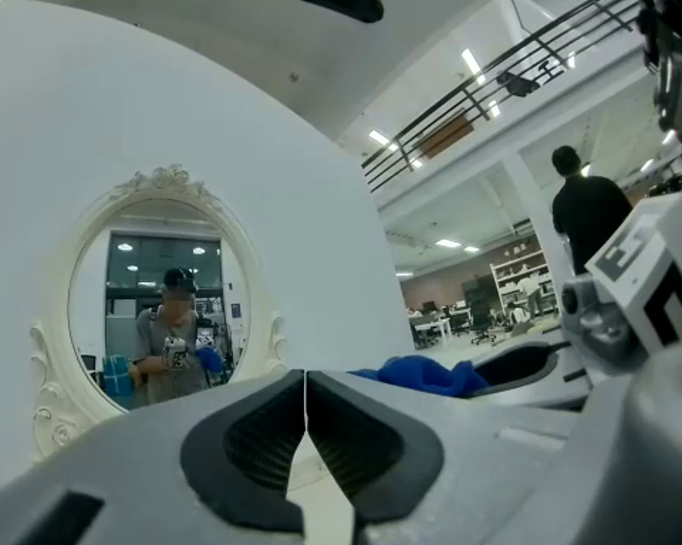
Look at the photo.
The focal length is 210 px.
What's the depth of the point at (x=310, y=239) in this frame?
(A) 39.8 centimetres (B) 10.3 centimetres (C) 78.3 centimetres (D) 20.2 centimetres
C
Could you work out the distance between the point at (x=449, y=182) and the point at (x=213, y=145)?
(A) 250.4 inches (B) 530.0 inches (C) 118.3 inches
C
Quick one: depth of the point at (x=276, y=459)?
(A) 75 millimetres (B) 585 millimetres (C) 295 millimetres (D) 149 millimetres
A
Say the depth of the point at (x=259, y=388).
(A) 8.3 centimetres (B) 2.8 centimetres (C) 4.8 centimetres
A
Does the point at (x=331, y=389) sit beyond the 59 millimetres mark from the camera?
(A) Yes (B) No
A
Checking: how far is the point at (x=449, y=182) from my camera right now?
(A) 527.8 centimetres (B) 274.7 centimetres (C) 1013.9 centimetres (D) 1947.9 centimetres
B
